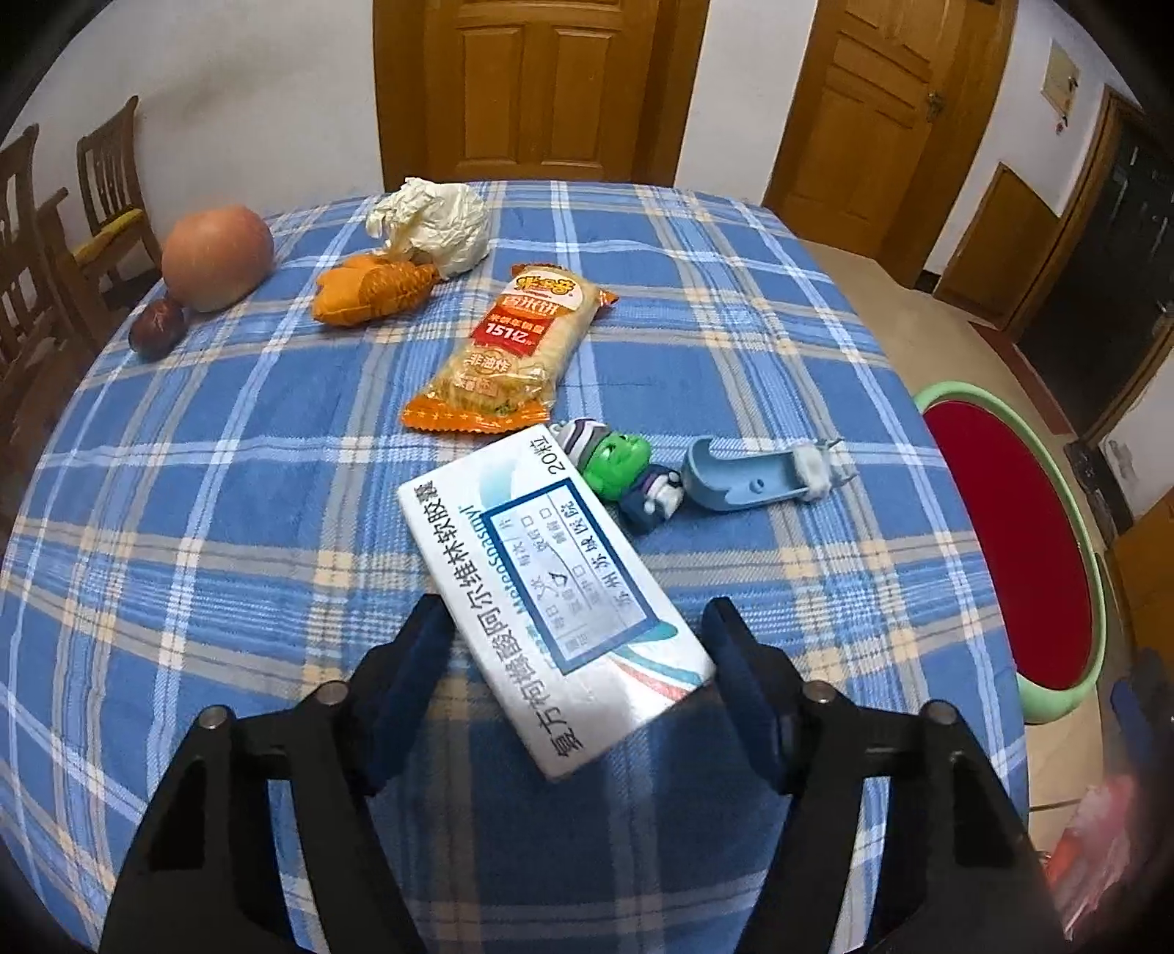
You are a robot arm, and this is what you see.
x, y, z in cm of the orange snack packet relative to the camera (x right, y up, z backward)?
(-2.9, 3.4, -15.1)

